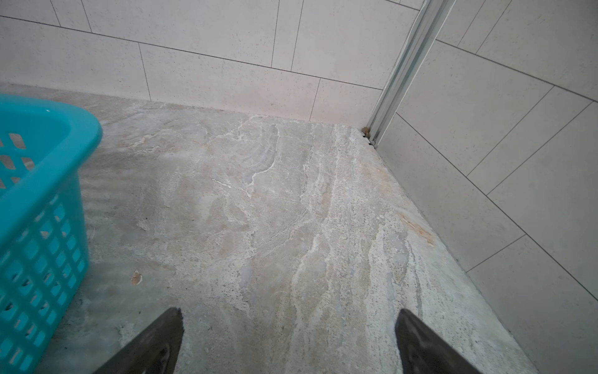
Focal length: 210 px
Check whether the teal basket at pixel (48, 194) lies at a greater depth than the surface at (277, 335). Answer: nope
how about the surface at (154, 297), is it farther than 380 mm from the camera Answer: nope
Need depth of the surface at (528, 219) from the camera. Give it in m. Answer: 0.235
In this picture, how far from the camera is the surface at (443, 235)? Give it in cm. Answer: 32.8
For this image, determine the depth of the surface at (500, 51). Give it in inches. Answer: 10.2
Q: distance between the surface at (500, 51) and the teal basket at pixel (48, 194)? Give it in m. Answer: 0.433
